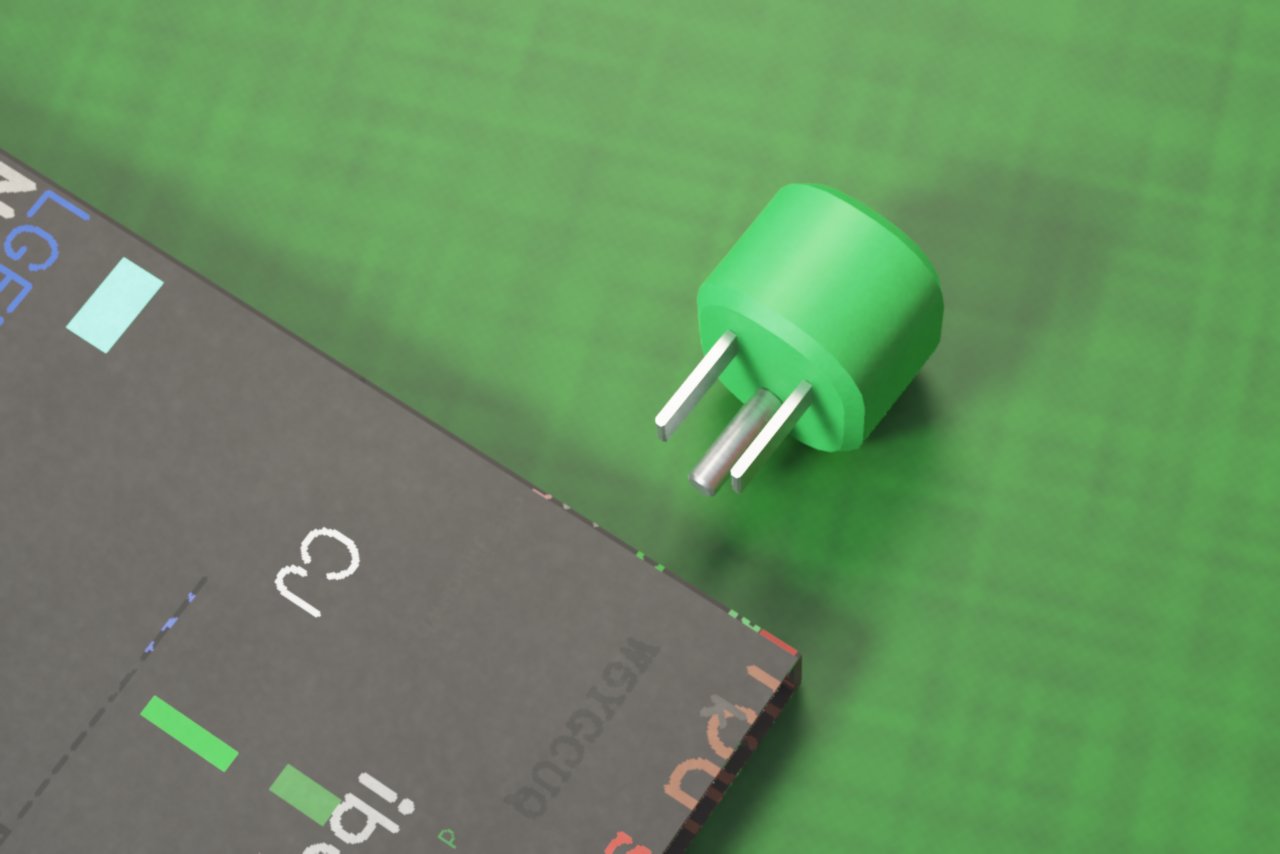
| 3D dist the point at (991, 158) to the charger at (808, 331) | 0.063 meters |
| larger camera distance the charger at (808, 331) or the point at (593, 55) | The point at (593, 55) |
| range the point at (423, 827) to the point at (791, 290) | 0.086 meters |
| measured depth of the point at (423, 827) | 0.377 meters |
| the point at (370, 199) camera range | 0.429 meters |
